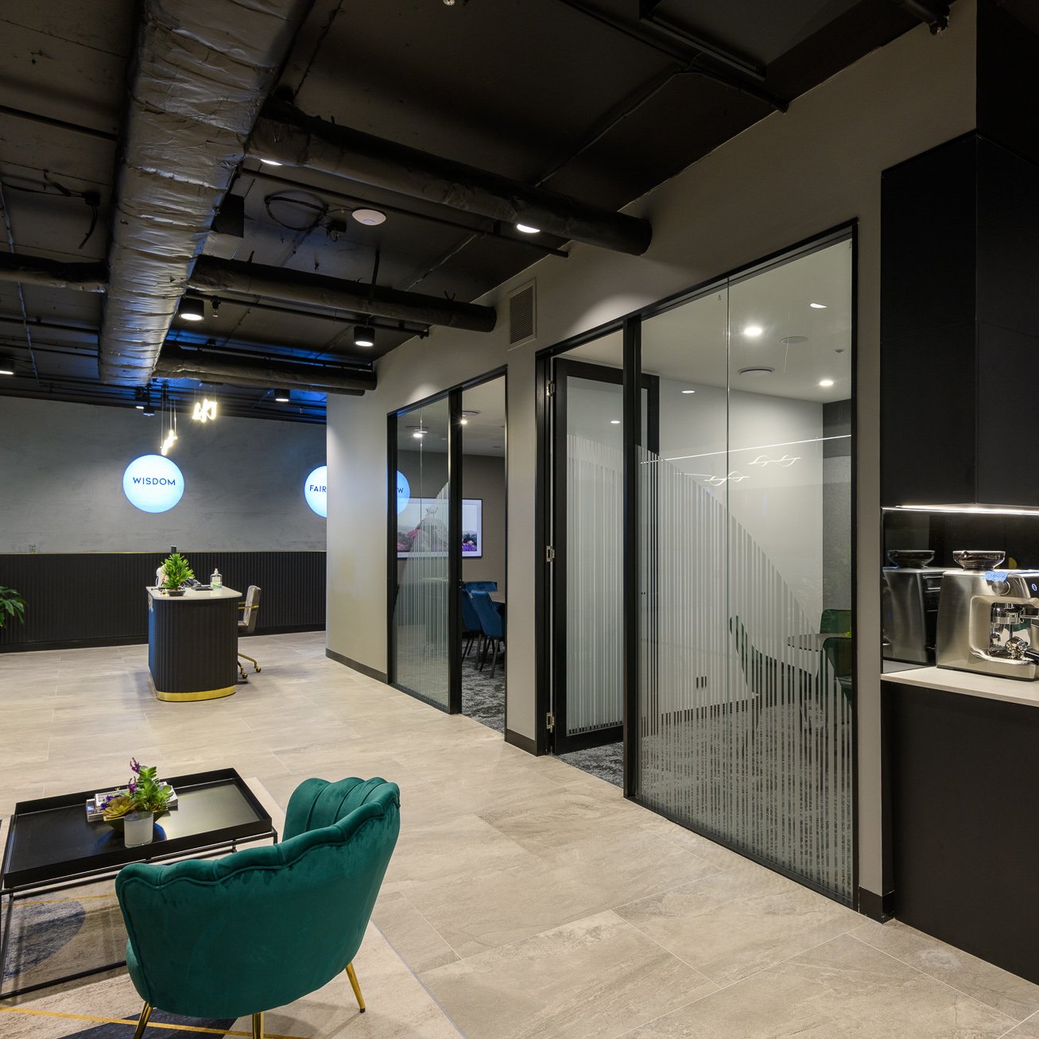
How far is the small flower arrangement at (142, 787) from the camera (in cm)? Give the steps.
Opposite edges: (106, 800), (175, 800)
Actual size ≈ 24.7 cm
Size in pixels = 175 - 106 = 69 px
Focal length ≈ 760 px
Depth = focal length · actual size / size in pixels = 760 · 24.7 / 69 = 272.1 cm
